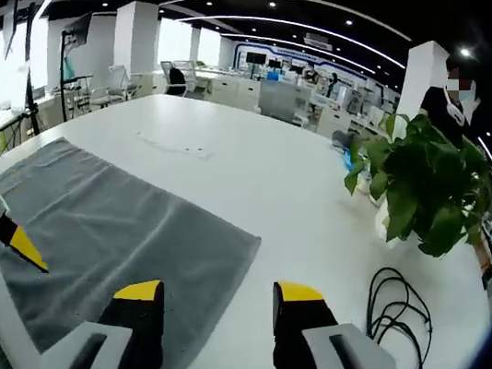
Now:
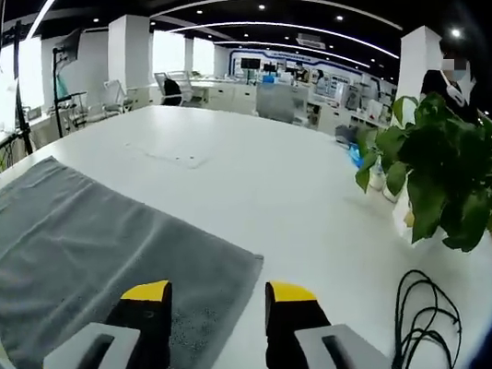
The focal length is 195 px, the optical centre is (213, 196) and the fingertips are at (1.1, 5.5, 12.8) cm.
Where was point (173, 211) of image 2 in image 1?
[186, 197]
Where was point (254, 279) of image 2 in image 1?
[252, 257]
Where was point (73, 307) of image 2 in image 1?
[95, 278]
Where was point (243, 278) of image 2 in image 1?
[243, 254]
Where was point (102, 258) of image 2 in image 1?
[123, 235]
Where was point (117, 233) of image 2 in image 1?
[136, 214]
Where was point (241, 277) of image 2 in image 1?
[242, 254]
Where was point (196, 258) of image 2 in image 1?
[206, 237]
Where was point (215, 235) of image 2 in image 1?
[222, 219]
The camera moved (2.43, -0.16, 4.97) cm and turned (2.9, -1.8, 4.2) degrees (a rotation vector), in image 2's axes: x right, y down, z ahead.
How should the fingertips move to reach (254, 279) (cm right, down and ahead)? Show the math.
Match in image 1: (252, 257)
Lens distortion: too large to triangulate
Depth by eye ~ 20.9 cm
Right of the camera ~ 4.8 cm
Down from the camera ~ 9.7 cm
From the fingertips = (right, down, depth) - fingertips = (4.8, 9.7, 20.9) - (1.1, 5.5, 12.8) = (3.7, 4.2, 8.1) cm
Would closing now pinch that exact spot? no
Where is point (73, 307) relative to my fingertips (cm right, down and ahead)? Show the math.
Match in image 1: (95, 278)
Lens distortion: too large to triangulate
Depth by eye ~ 15.3 cm
Right of the camera ~ -16.3 cm
Down from the camera ~ 12.9 cm
From the fingertips = (right, down, depth) - fingertips = (-16.3, 12.9, 15.3) - (1.1, 5.5, 12.8) = (-17.4, 7.4, 2.5) cm
Would closing now pinch that exact spot? no
